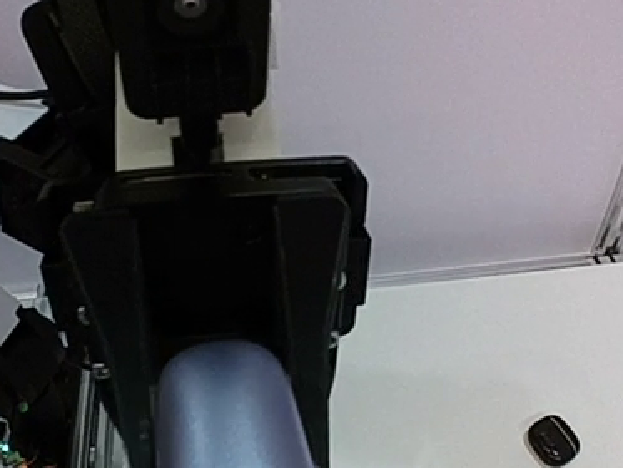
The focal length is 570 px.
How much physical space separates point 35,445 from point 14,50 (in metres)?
0.39

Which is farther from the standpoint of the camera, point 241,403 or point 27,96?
point 27,96

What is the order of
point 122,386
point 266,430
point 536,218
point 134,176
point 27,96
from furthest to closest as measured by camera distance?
point 536,218, point 27,96, point 134,176, point 122,386, point 266,430

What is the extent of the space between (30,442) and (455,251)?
57.5cm

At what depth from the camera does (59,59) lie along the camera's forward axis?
215 mm

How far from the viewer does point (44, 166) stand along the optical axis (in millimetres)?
252

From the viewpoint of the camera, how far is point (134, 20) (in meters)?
0.11

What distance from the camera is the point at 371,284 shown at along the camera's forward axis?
29.14 inches

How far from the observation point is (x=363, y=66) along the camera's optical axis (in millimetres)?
581

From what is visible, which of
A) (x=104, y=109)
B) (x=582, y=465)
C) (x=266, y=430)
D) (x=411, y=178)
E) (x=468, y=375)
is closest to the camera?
(x=266, y=430)

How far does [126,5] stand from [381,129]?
0.54 meters

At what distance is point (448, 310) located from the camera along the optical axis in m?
0.66

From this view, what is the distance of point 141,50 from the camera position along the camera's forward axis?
12.0 centimetres

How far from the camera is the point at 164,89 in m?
0.13

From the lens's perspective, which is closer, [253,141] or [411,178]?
[253,141]

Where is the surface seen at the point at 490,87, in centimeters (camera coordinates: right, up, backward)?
(20.5, 16.8, -62.0)

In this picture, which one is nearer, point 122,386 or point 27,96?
point 122,386

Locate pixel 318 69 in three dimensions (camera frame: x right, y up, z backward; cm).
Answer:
(0.9, 17.0, -57.4)

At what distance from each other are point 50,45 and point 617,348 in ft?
2.16

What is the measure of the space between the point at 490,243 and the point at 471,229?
44 mm

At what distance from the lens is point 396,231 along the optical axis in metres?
0.72

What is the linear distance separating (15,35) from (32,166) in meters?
0.33

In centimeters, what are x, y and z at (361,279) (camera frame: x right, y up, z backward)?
(1.7, -1.5, -19.3)
